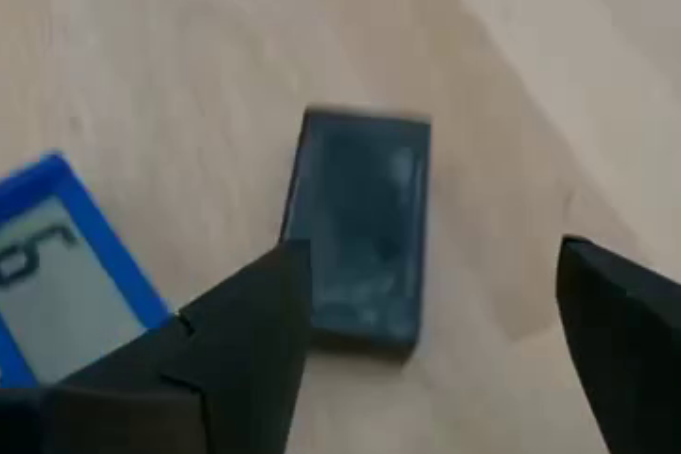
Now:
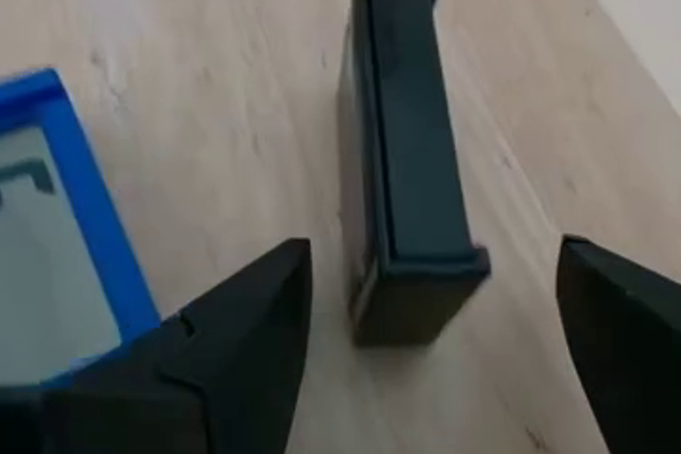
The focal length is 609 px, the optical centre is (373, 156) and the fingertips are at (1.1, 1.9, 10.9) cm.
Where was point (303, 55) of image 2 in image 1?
[239, 101]
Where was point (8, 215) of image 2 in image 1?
[46, 267]
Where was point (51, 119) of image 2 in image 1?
[65, 191]
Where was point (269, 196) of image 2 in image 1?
[220, 216]
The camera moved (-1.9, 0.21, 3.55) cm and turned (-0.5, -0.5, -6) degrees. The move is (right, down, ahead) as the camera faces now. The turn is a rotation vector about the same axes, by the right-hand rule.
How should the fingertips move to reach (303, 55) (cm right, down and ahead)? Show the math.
In image 1: (239, 101)
Lens distortion: small
Without the rotation = (239, 101) rotated by (0.5, 0.5, 6) degrees = (251, 82)
Parallax in x = 251 - 303 = -52 px
Pixels from centre = 251 - 373 = -122 px
Depth = (focal length * move right - pixels from centre * move ahead) / parallax = (609 * (-1.9) - (-122) * 3.55) / (-52) = (-1157.1 - (-433.1)) / (-52) = -724 / (-52) = 13.9 cm
Right of the camera = (x - centre x) * depth / focal length = (303 - 373) * 13.9 / 609 = -1.6 cm
Down from the camera = (y - centre y) * depth / focal length = (55 - 156) * 13.9 / 609 = -2.3 cm
From the fingertips = (right, down, depth) - fingertips = (-1.6, -2.3, 13.9) - (1.1, 1.9, 10.9) = (-2.7, -4.2, 3.0) cm
Between the fingers? no
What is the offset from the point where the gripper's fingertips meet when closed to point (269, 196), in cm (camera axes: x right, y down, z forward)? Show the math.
In image 1: (220, 216)
Lens distortion: small
Without the rotation = (220, 216) rotated by (0.5, 0.5, 6) degrees = (221, 195)
Parallax in x = 221 - 269 = -48 px
Pixels from centre = 221 - 373 = -152 px
Depth = (focal length * move right - pixels from centre * move ahead) / parallax = (609 * (-1.9) - (-152) * 3.55) / (-48) = (-1157.1 - (-539.6)) / (-48) = -617.5 / (-48) = 12.9 cm
Right of the camera = (x - centre x) * depth / focal length = (269 - 373) * 12.9 / 609 = -2.2 cm
Down from the camera = (y - centre y) * depth / focal length = (196 - 156) * 12.9 / 609 = 0.8 cm
From the fingertips = (right, down, depth) - fingertips = (-2.2, 0.8, 12.9) - (1.1, 1.9, 10.9) = (-3.3, -1.1, 2.0) cm
Between the fingers? no
